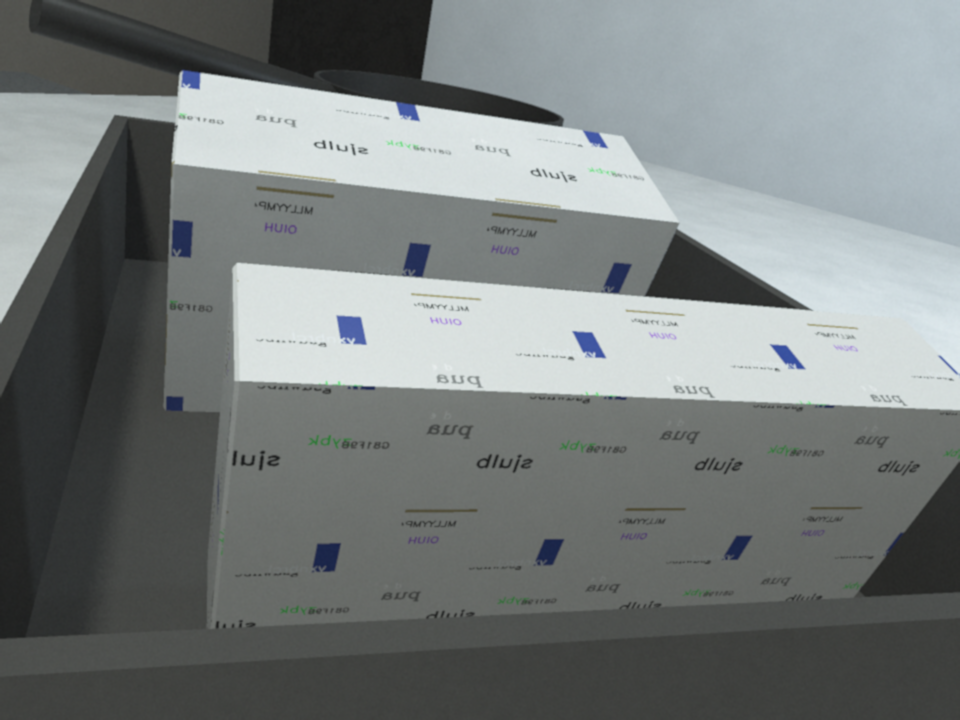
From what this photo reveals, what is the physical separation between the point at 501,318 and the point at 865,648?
0.303 feet

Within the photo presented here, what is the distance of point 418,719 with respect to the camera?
125mm

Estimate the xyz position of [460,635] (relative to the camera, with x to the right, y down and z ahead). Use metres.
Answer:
(-0.003, 0.040, 0.124)

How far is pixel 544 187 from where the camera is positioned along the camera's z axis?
29.6 cm

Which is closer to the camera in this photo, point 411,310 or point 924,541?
point 411,310

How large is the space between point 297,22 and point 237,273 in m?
4.972

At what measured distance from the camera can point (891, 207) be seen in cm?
101.1

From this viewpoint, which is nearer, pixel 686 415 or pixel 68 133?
pixel 686 415

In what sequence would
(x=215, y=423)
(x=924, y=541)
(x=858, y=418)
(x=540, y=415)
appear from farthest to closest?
(x=215, y=423) → (x=924, y=541) → (x=858, y=418) → (x=540, y=415)

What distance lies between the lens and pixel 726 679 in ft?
0.461

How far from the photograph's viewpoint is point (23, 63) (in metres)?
3.715

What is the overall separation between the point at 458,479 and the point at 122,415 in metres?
0.176

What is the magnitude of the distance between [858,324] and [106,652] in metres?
0.191

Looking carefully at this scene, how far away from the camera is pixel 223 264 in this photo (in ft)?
0.904

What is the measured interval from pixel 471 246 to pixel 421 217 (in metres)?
0.022

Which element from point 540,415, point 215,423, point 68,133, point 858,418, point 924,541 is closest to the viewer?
point 540,415

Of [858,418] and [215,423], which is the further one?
[215,423]

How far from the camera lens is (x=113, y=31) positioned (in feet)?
1.438

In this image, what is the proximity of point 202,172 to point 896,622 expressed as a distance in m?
0.210

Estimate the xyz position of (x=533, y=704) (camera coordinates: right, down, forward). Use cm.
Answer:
(0.8, 5.2, 13.0)

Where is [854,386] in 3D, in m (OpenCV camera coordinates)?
(0.086, 0.006, 0.198)

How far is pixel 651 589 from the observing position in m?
0.219

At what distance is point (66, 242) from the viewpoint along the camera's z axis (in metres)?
0.245
